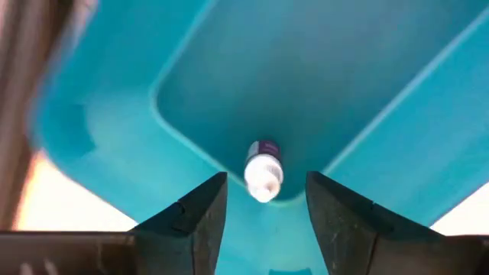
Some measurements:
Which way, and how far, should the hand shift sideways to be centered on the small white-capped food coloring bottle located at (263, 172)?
Roughly 0.1 in to the left for the small white-capped food coloring bottle located at (263, 172).
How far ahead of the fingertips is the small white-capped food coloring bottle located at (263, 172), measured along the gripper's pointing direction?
Still 0.2 in.
